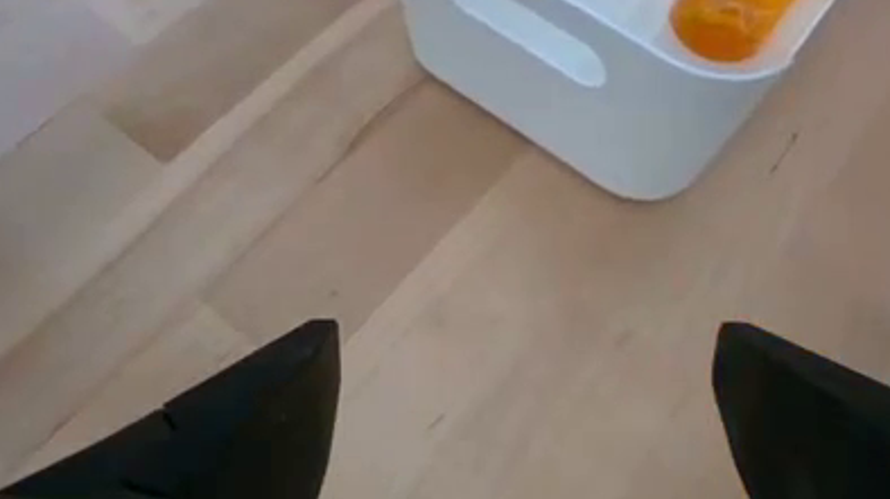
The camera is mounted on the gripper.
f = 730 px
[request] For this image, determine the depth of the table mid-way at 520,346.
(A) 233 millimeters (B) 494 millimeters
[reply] (A)
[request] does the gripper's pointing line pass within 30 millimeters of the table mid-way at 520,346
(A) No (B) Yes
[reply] (A)
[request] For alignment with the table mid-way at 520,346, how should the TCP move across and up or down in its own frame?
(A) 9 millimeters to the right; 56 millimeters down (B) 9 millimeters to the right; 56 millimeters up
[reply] (A)
